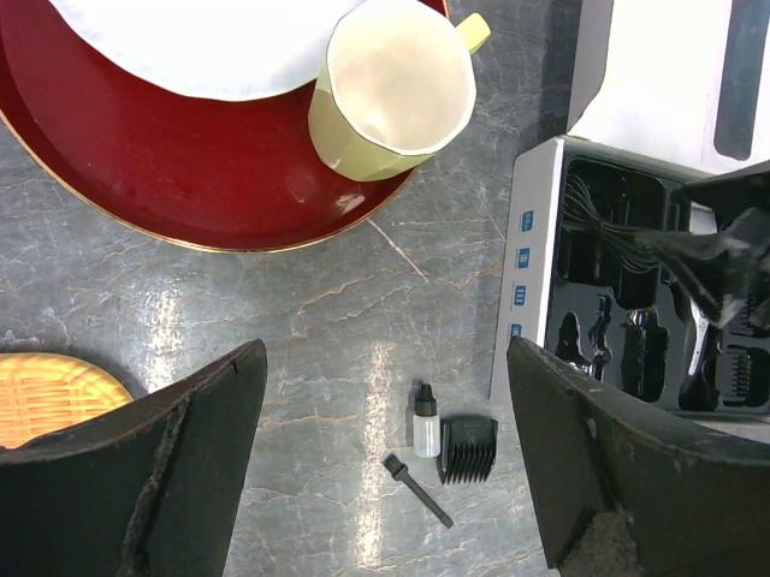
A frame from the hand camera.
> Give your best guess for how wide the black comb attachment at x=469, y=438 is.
1.7 in.
